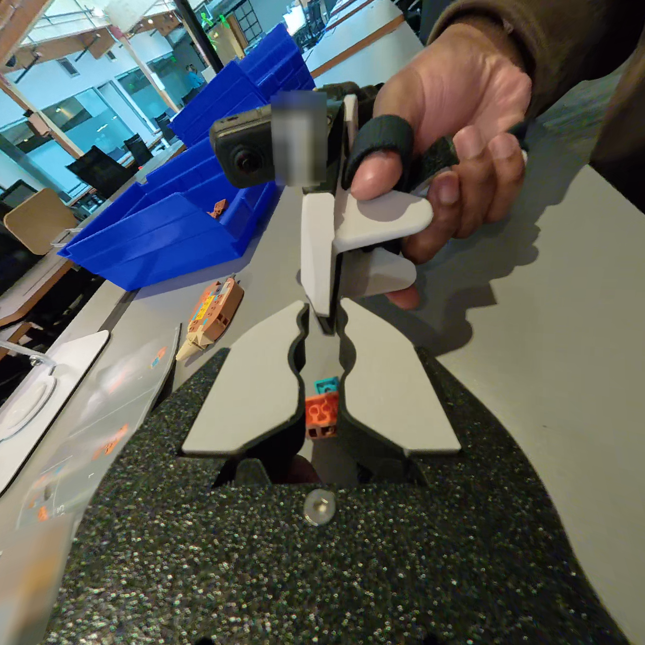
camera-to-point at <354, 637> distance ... 1.4 inches
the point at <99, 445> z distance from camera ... 8.7 inches
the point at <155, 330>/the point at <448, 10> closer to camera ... The point at <448, 10>
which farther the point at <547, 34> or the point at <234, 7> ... The point at <234, 7>
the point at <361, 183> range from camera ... 4.8 inches
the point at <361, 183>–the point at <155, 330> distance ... 12.9 inches
